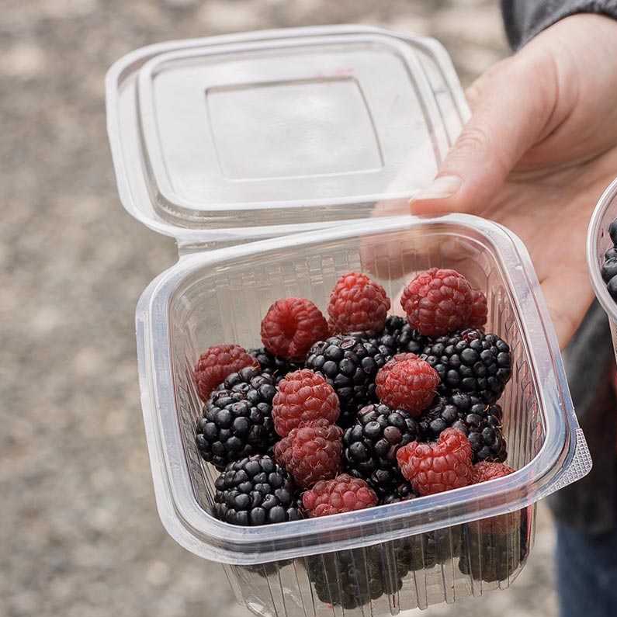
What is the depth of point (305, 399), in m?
0.581
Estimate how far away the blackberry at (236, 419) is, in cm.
58.2
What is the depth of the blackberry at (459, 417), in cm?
58.9
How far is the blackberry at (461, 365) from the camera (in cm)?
59.6
